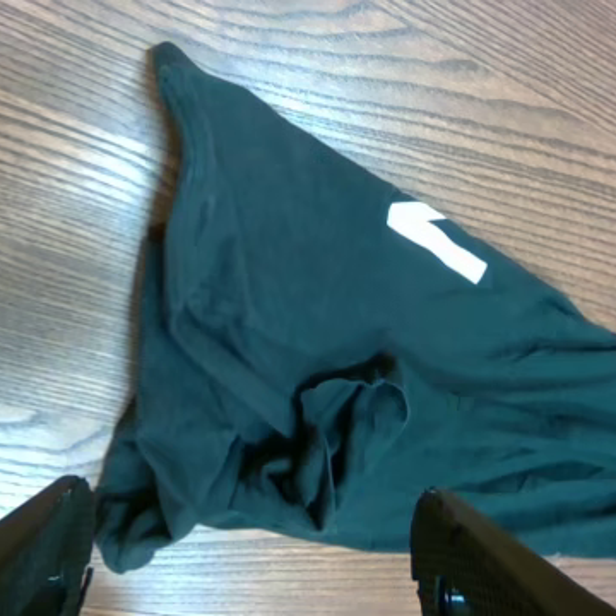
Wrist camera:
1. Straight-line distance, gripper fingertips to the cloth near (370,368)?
approx 0.283 m
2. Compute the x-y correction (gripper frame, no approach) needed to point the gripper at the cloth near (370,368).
0.075 m to the right, then 0.124 m down
